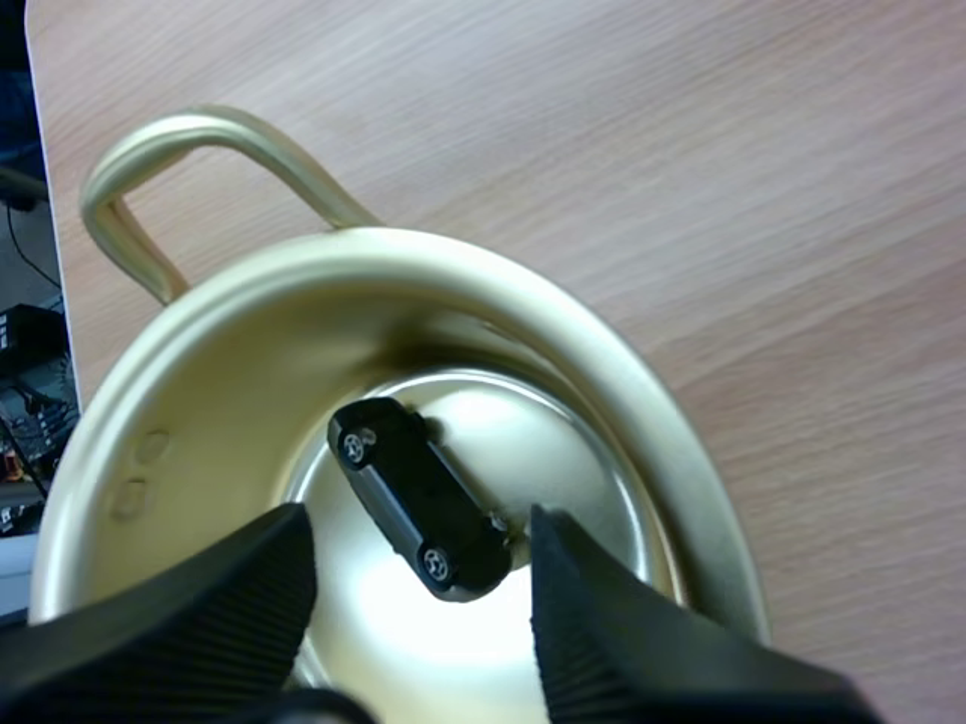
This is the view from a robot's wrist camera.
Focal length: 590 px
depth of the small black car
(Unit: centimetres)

15.2

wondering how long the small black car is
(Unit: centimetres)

6.2

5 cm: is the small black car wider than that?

No

